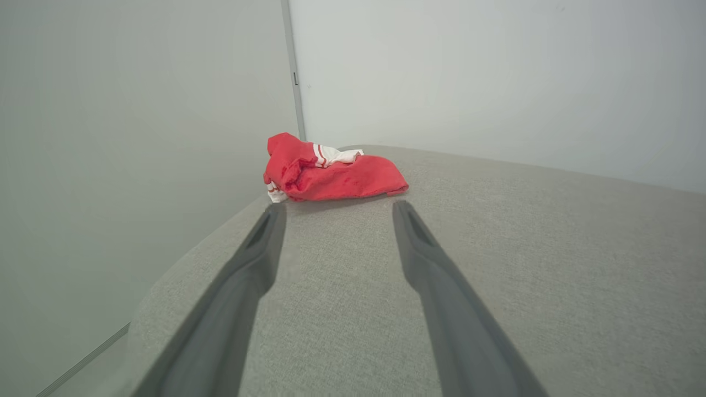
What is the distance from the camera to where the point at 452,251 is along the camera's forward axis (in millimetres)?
279

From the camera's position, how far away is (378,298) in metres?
0.244

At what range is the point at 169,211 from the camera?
1.823 feet

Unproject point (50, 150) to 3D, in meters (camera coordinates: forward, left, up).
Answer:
(0.372, 0.441, 0.058)

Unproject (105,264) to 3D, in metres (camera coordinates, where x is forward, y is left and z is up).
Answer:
(0.465, 0.438, -0.135)

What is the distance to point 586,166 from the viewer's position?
0.588 metres

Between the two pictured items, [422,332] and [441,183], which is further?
[441,183]

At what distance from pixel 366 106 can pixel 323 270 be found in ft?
1.981

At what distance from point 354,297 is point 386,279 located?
0.035m

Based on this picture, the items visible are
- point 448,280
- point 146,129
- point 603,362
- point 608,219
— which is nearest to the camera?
point 448,280

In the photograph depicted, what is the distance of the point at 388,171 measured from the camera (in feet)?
1.281

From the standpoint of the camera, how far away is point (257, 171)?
756 mm

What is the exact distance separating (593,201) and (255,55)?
29.31 inches

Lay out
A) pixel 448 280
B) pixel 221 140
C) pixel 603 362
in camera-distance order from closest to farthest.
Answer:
pixel 448 280, pixel 603 362, pixel 221 140

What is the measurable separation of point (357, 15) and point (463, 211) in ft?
1.966

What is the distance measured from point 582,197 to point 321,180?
0.351m

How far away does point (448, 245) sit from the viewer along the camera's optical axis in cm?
28.6

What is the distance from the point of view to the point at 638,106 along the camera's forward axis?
50.2cm

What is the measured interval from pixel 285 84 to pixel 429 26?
0.421m

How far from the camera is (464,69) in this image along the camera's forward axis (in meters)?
0.623

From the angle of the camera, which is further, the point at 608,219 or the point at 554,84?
the point at 554,84

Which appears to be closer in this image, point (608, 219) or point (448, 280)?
point (448, 280)

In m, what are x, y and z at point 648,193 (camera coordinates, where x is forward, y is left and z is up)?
(0.353, -0.416, -0.006)
